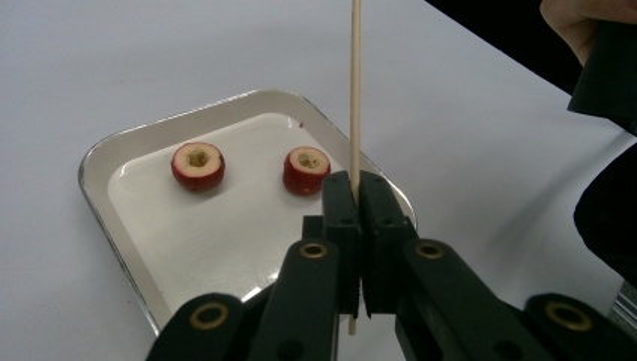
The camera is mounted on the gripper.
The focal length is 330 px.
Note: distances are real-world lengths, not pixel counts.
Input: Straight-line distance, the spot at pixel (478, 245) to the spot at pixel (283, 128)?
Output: 15.9 cm.
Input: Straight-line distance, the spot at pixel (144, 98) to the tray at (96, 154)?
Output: 7.2 cm.
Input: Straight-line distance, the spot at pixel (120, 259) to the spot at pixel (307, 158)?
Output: 11.4 cm.
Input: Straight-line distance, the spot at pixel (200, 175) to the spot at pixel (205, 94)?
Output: 9.8 cm.
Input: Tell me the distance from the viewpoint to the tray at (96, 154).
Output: 17.5 cm.
